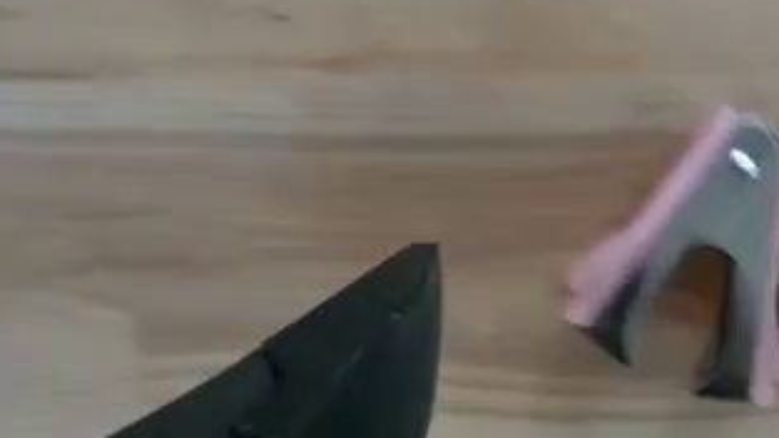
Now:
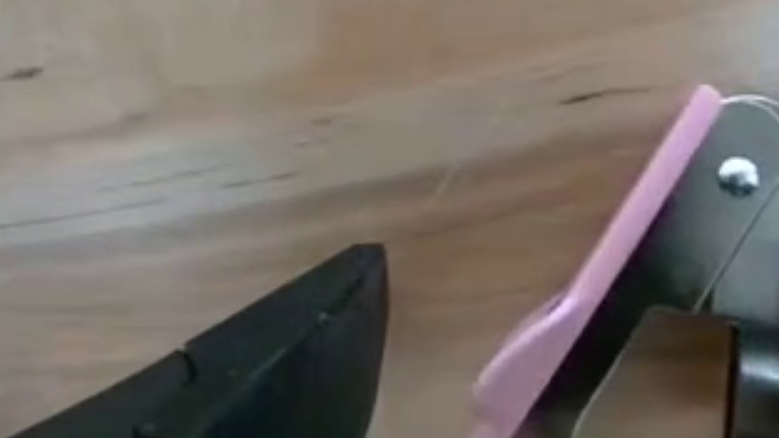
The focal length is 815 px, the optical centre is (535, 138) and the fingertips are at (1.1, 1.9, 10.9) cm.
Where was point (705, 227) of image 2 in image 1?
[712, 194]
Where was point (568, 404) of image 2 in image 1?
[627, 296]
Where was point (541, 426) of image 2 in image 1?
[612, 308]
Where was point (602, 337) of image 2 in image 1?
[652, 258]
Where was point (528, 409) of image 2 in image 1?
[607, 298]
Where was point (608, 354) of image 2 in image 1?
[655, 269]
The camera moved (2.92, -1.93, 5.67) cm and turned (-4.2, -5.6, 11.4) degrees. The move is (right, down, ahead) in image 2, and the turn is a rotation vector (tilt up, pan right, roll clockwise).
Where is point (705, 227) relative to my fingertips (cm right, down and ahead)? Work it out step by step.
Match in image 1: (712, 194)
Lens distortion: small
With the camera's turn undone = (712, 194) rotated by (4.2, 5.6, -11.4) degrees = (799, 90)
Disparity in y = 90 - 227 = -137 px
Pixels from centre = 90 - 138 = -48 px
Depth = (focal length · move down - pixels from centre · move ahead) / disparity = (815 · (-1.93) - (-48) · 5.67) / (-137) = (-1572.95 - (-272.16)) / (-137) = -1300.79 / (-137) = 9.5 cm
Right of the camera = (x - centre x) · depth / focal length = (705 - 535) · 9.5 / 815 = 2.0 cm
Down from the camera = (y - centre y) · depth / focal length = (227 - 138) · 9.5 / 815 = 1.0 cm
Offset = (right, down, depth) - fingertips = (2.0, 1.0, 9.5) - (1.1, 1.9, 10.9) = (0.9, -0.9, -1.4) cm
Between the fingers? maybe
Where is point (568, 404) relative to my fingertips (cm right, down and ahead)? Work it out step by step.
Match in image 1: (627, 296)
Lens distortion: small
With the camera's turn undone = (627, 296) rotated by (4.2, 5.6, -11.4) degrees = (731, 208)
Disparity in y = 208 - 404 = -196 px
Pixels from centre = 208 - 138 = 70 px
Depth = (focal length · move down - pixels from centre · move ahead) / disparity = (815 · (-1.93) - 70 · 5.67) / (-196) = (-1572.95 - 396.9) / (-196) = -1969.85 / (-196) = 10.1 cm
Right of the camera = (x - centre x) · depth / focal length = (568 - 535) · 10.1 / 815 = 0.4 cm
Down from the camera = (y - centre y) · depth / focal length = (404 - 138) · 10.1 / 815 = 3.3 cm
Offset = (right, down, depth) - fingertips = (0.4, 3.3, 10.1) - (1.1, 1.9, 10.9) = (-0.7, 1.4, -0.8) cm
Between the fingers? maybe
